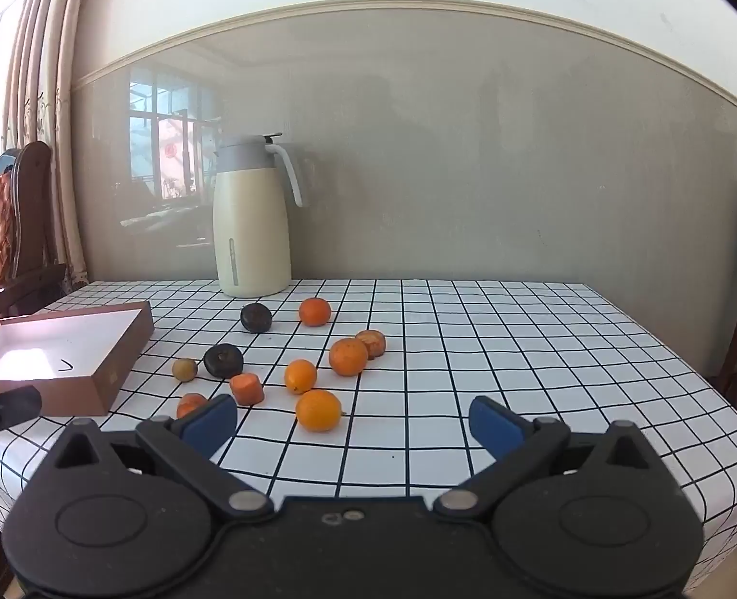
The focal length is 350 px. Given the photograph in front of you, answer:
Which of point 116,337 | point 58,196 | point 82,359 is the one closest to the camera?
point 82,359

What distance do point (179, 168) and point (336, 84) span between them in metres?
0.367

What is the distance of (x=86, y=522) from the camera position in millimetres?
37

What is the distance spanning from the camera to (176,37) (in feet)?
1.798

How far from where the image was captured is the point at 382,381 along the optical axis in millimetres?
352

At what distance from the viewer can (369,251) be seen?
0.678 meters

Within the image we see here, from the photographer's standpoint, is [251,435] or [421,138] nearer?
[251,435]

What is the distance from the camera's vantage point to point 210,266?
2.343 ft

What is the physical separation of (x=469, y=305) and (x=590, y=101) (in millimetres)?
504

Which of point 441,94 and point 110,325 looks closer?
point 110,325

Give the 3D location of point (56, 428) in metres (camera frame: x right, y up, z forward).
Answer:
(-0.304, -0.123, 0.234)

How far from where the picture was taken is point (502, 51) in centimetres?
53.0

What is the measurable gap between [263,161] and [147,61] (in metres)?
0.465

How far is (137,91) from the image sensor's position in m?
0.593

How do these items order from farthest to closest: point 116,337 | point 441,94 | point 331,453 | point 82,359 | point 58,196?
1. point 58,196
2. point 441,94
3. point 116,337
4. point 82,359
5. point 331,453

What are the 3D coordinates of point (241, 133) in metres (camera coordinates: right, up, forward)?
(-0.246, 0.329, 0.622)

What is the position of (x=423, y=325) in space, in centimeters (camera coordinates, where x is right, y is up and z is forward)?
(7.4, -3.4, 47.8)

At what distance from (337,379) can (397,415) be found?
0.082 m

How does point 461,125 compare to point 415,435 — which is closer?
point 415,435

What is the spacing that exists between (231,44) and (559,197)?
0.724 metres

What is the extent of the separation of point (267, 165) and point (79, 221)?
0.613 m

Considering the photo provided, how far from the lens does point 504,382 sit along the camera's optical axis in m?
0.341

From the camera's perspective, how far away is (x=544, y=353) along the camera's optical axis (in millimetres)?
391
